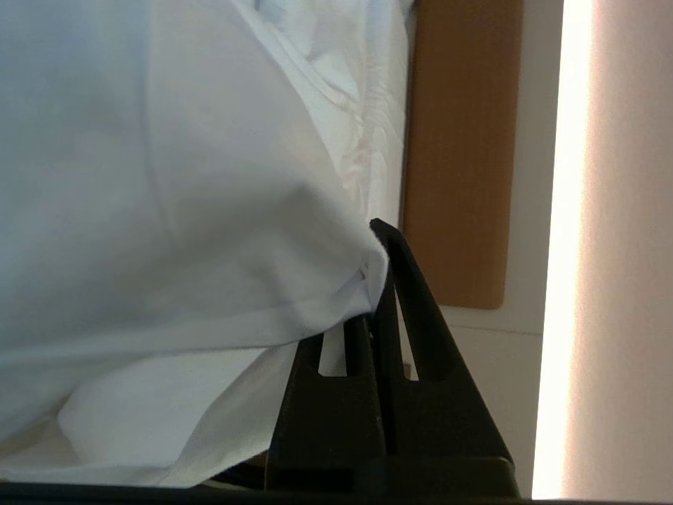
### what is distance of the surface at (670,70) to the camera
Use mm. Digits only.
1220

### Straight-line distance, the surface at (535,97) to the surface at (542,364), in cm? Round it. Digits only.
73

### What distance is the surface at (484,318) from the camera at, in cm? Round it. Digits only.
128

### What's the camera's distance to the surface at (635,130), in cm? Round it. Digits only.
124

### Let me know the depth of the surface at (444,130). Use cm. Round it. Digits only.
133

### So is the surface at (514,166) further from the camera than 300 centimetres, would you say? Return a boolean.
False

